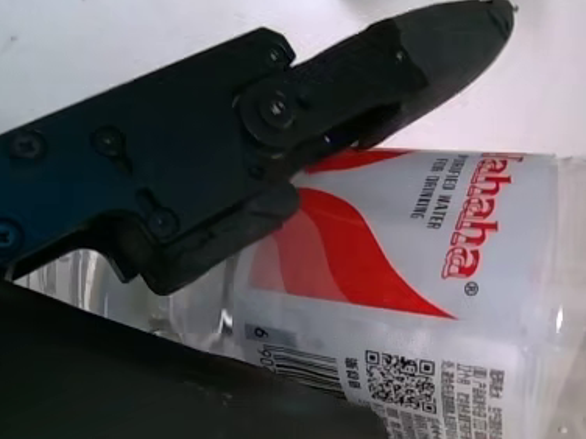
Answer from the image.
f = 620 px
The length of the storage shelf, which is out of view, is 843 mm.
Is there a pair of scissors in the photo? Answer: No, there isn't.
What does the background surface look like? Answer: It is a plain, whitish surface.
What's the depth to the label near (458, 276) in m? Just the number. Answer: 0.081
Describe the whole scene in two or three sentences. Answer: A black mechanical gripper reaches over a clear plastic bottle lying on its side. The bottle's label is red and white, reads "Wahaha" and carries a barcode and a QR code. The background is pale and plain.
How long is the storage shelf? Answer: 843 mm
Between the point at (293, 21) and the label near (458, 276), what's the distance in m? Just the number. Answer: 0.147
